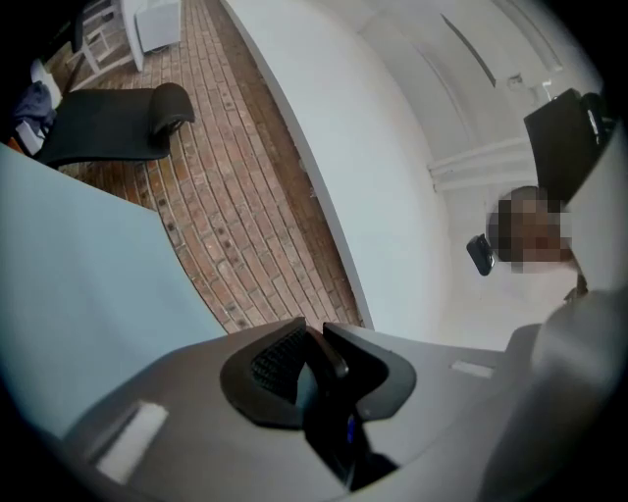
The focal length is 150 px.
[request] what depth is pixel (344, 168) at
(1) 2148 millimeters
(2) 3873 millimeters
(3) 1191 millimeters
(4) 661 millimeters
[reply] (4) 661 millimeters
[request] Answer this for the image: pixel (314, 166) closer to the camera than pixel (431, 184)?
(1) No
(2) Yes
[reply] (2) Yes
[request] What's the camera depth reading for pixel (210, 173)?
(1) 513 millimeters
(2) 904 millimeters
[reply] (1) 513 millimeters
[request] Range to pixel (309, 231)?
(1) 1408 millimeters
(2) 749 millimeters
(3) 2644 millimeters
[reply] (2) 749 millimeters
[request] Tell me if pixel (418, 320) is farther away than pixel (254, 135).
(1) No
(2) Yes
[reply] (2) Yes
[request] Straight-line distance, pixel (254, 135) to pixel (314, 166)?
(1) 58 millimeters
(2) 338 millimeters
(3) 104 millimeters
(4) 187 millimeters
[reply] (2) 338 millimeters
